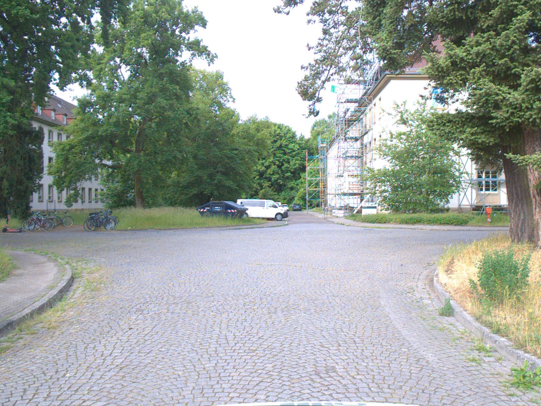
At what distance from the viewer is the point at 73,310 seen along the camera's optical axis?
345 inches

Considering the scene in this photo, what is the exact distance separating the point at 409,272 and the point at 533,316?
5.69 meters

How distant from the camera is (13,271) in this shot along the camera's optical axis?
1285cm

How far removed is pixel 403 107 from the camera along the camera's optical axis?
46.7m

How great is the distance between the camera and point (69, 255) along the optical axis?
1803 centimetres

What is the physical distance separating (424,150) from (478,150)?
27.0 m

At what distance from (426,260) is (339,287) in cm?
596

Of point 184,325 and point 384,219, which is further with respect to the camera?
point 384,219

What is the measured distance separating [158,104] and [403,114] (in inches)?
931

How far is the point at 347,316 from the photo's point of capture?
7696mm

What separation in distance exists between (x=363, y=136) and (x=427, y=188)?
23.2 meters

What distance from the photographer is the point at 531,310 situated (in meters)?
6.62

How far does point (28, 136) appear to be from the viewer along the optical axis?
1563 inches

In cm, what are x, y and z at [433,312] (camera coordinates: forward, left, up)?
(790, -238, -153)

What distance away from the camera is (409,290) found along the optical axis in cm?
981

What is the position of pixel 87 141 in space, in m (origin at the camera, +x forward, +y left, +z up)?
(53.86, 17.74, 5.72)

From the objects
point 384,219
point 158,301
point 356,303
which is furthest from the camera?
point 384,219

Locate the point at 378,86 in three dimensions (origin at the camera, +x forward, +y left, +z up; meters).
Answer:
(50.66, -10.14, 10.38)

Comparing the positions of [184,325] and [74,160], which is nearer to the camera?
[184,325]

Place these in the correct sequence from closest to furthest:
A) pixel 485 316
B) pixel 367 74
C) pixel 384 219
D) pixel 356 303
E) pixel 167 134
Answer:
pixel 485 316 → pixel 356 303 → pixel 367 74 → pixel 384 219 → pixel 167 134

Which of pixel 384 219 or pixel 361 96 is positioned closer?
pixel 384 219

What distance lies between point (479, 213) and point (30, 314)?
34.8 meters

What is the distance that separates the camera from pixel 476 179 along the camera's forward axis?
4646cm
